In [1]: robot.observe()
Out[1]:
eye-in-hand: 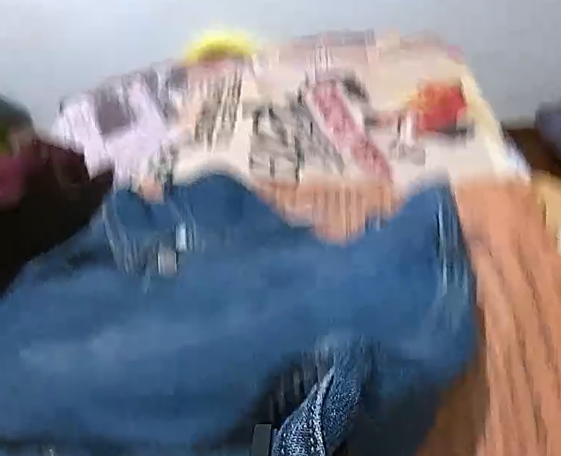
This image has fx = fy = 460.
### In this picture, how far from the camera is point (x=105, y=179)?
560 millimeters.

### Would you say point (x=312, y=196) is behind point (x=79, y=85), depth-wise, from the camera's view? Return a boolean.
False

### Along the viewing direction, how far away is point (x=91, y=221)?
523 millimeters.

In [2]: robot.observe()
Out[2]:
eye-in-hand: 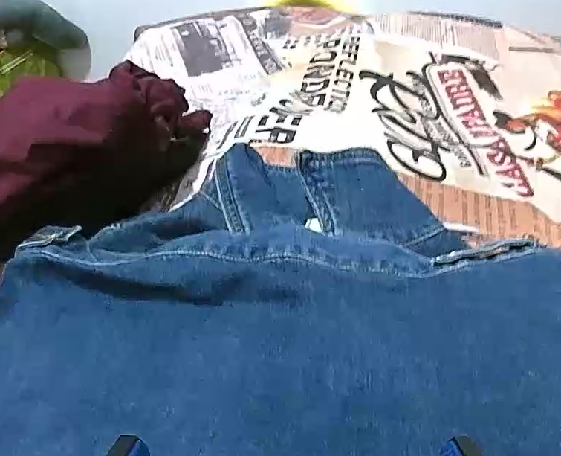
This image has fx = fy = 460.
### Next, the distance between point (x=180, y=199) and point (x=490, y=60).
494 millimeters.

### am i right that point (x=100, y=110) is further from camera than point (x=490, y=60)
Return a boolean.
False

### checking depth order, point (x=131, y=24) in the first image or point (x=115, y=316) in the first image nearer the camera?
Point (x=115, y=316) in the first image.

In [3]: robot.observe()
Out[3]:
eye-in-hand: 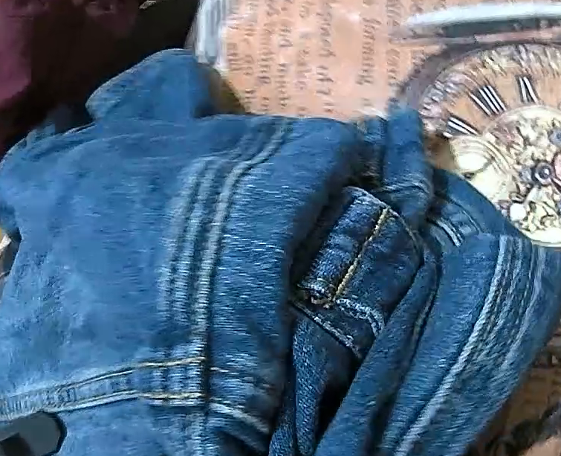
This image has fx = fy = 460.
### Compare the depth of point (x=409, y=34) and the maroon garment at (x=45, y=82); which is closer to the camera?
Point (x=409, y=34).

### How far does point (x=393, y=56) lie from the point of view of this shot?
185 millimeters.

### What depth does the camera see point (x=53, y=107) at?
237 millimeters.

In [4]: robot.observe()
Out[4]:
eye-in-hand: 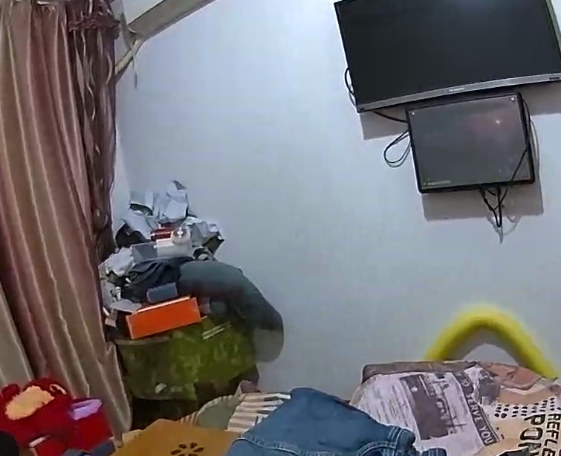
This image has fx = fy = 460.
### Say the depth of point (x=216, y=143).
2024 millimeters.

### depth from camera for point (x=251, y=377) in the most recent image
1993 millimeters.

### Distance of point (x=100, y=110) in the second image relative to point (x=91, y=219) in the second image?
108 millimeters.

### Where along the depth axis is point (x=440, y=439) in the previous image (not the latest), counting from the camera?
85 millimeters.

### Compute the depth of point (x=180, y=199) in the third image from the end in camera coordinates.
412 millimeters.

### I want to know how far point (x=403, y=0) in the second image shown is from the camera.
1285 millimeters.

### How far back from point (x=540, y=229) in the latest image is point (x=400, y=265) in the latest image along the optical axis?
295 millimeters.

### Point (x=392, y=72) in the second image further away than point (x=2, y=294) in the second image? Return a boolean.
True

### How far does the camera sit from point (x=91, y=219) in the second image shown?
390 millimeters.

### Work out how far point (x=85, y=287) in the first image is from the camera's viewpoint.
399 millimeters.

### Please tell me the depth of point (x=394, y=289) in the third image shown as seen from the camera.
107 millimeters.

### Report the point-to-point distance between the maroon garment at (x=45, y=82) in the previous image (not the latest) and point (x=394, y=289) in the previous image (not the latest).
214 millimeters.

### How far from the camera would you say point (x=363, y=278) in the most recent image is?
1712 millimeters.

